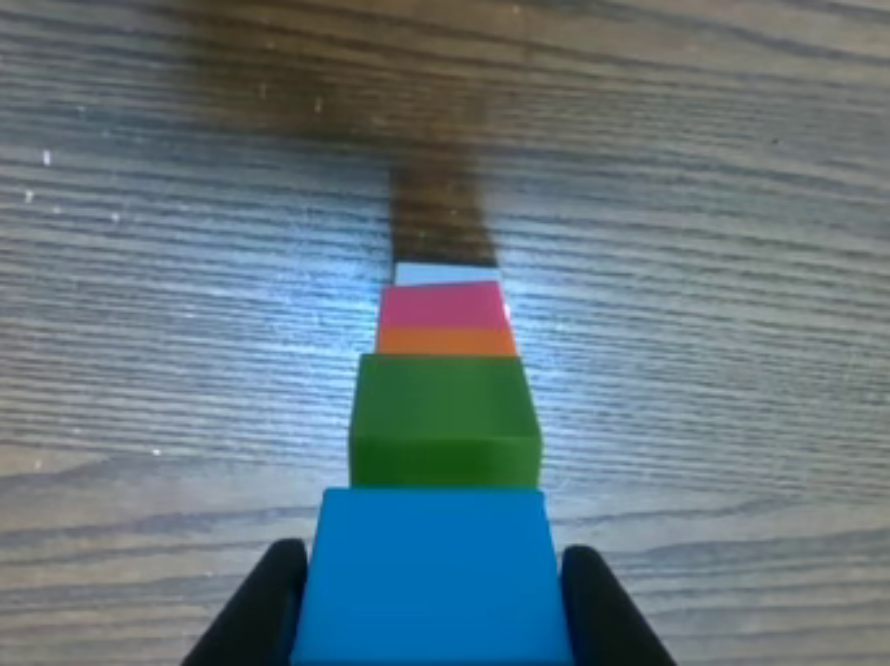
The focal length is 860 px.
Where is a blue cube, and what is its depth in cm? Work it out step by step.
Pixel: (435, 643)
Edges: (297, 639), (568, 639)
Span in pixels = 568 - 297 = 271 px
Physical span ~ 2.6 cm
Depth = focal length * physical span / span in pixels = 860 * 2.6 / 271 = 8.3 cm
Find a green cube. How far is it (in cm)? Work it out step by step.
Pixel: (446, 435)
Edges: (352, 419), (537, 423)
Span in pixels = sqrt((537 - 352)**2 + (423 - 419)**2) = 185 px
Physical span ~ 2.6 cm
Depth = focal length * physical span / span in pixels = 860 * 2.6 / 185 = 12.1 cm
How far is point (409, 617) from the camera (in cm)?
8.4
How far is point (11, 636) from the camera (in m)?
0.252
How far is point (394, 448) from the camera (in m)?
0.115
